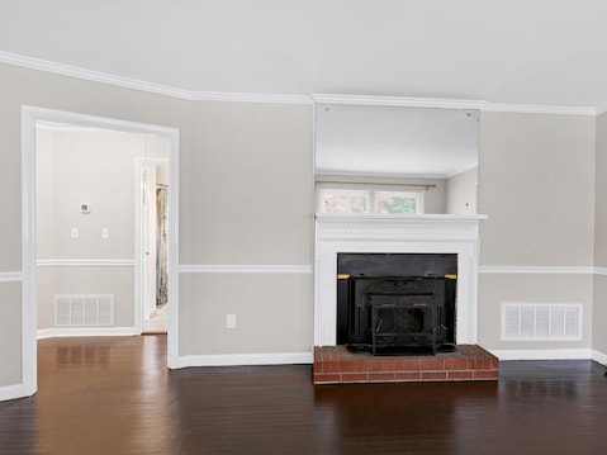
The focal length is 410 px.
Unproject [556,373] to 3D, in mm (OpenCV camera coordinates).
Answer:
(2168, 1246, 3277)

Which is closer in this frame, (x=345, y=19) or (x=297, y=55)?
(x=345, y=19)

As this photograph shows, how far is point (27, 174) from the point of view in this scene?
317 centimetres

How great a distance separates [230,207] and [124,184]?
1857 mm

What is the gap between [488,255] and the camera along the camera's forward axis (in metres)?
3.68

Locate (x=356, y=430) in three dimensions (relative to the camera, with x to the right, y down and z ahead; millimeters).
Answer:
(326, 1229, 2429)

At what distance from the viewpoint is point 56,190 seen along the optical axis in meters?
4.88

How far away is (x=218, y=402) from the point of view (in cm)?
291

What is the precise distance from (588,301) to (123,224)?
496cm

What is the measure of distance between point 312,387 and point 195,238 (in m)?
1.60

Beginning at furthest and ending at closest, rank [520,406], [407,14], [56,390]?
[56,390] → [520,406] → [407,14]

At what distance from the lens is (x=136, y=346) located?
4400mm

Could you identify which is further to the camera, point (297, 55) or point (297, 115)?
point (297, 115)

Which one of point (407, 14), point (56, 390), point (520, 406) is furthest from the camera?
point (56, 390)

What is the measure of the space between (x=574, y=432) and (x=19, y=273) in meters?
3.85

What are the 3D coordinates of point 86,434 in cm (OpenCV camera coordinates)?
(-126, 122, 252)

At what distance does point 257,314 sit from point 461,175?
88.0 inches

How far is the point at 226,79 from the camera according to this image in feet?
10.9

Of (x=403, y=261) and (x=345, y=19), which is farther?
(x=403, y=261)

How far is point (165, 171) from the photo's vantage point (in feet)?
21.7

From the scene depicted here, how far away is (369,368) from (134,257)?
10.0 ft

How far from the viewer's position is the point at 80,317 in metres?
4.88

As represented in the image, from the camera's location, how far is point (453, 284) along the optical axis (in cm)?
366
